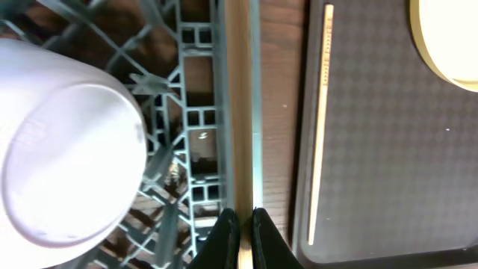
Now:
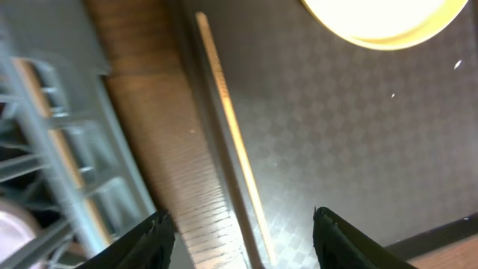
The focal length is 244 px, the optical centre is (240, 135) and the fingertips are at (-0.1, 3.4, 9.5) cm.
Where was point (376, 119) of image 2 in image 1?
[428, 145]
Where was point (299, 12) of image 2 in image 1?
[404, 34]
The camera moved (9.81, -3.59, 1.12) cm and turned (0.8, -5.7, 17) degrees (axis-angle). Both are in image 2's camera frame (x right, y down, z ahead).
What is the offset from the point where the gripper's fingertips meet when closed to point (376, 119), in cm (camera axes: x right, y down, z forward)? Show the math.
In image 1: (428, 145)
Lens distortion: small
Corrected for the turn = (428, 145) rotated by (-0.8, 5.7, -17) degrees = (464, 85)
Parallax in x = 464 - 376 = 88 px
Pixels from centre = 464 - 240 = 224 px
Depth = (focal length * move right - pixels from centre * move ahead) / parallax = (244 * 9.81 - 224 * 1.12) / 88 = (2393.64 - 250.88) / 88 = 2142.76 / 88 = 24.3 cm
Right of the camera = (x - centre x) * depth / focal length = (376 - 240) * 24.3 / 244 = 13.5 cm
Down from the camera = (y - centre y) * depth / focal length = (119 - 135) * 24.3 / 244 = -1.6 cm
Offset = (right, down, depth) - fingertips = (13.5, -1.6, 24.3) - (-0.1, 3.4, 9.5) = (13.6, -5.0, 14.8) cm
If I closed now, would that point be between the fingertips? no
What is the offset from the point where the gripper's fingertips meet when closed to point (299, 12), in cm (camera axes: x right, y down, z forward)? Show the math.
In image 1: (404, 34)
Lens distortion: small
Corrected for the turn = (404, 34) rotated by (-0.8, 5.7, -17) degrees = (400, -19)
Parallax in x = 400 - 299 = 101 px
Pixels from centre = 400 - 240 = 160 px
Depth = (focal length * move right - pixels from centre * move ahead) / parallax = (244 * 9.81 - 160 * 1.12) / 101 = (2393.64 - 179.2) / 101 = 2214.44 / 101 = 21.9 cm
Right of the camera = (x - centre x) * depth / focal length = (299 - 240) * 21.9 / 244 = 5.3 cm
Down from the camera = (y - centre y) * depth / focal length = (12 - 135) * 21.9 / 244 = -11.0 cm
Offset = (right, down, depth) - fingertips = (5.3, -11.0, 21.9) - (-0.1, 3.4, 9.5) = (5.4, -14.4, 12.4) cm
If I closed now, would that point be between the fingertips? no
